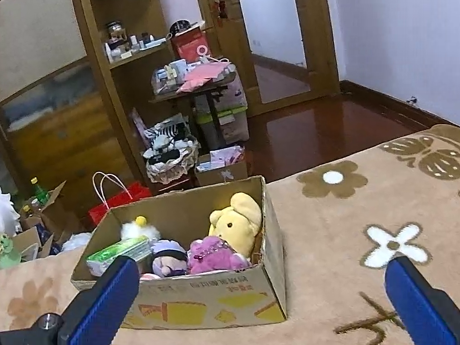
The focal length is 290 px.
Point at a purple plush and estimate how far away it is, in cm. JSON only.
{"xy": [212, 256], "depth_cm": 25.9}
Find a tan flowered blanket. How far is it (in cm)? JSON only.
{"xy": [359, 286], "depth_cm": 31.3}
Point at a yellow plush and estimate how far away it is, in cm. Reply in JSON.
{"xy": [238, 222], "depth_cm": 35.2}
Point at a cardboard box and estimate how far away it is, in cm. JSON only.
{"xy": [212, 305], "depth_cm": 28.1}
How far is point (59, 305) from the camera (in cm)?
37.4
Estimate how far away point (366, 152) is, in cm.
54.9
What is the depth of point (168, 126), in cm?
141.6
